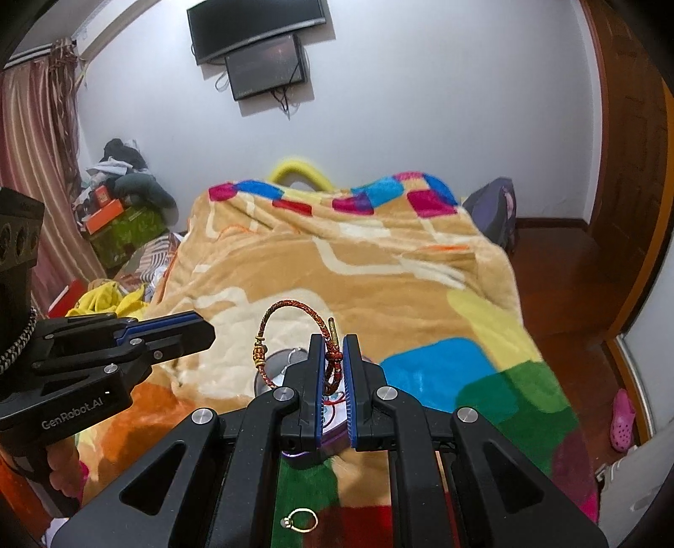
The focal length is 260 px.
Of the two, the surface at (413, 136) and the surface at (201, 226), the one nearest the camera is the surface at (201, 226).
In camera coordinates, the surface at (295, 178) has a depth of 54 inches.
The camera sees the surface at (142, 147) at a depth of 51 inches.
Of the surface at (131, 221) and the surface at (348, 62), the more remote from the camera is the surface at (131, 221).
